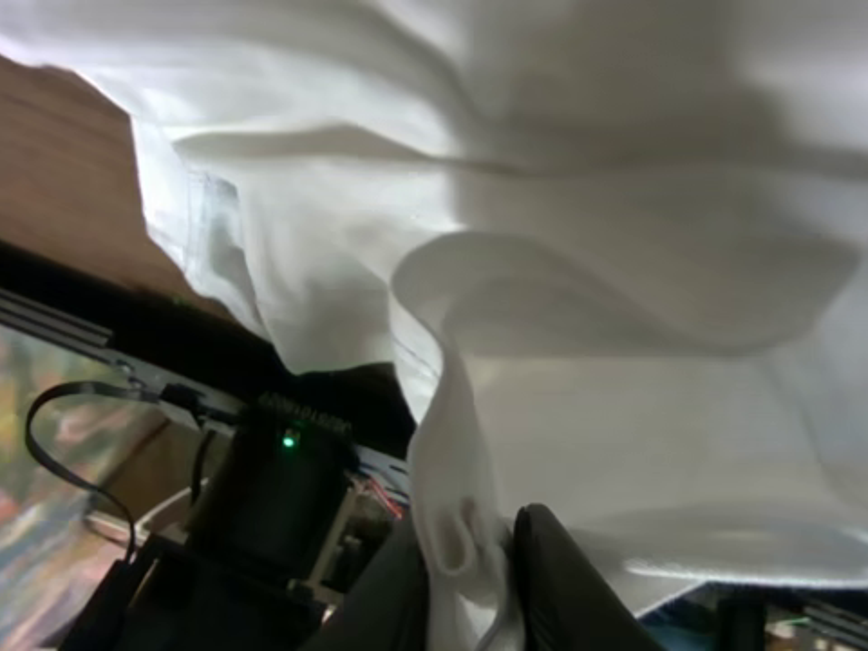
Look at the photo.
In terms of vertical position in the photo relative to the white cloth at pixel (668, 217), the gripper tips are further down.
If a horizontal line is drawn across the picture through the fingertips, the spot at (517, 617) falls below it.
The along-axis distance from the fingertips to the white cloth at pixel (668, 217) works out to 0.07 meters.
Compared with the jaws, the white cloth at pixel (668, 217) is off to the right.
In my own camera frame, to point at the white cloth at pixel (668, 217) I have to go up.
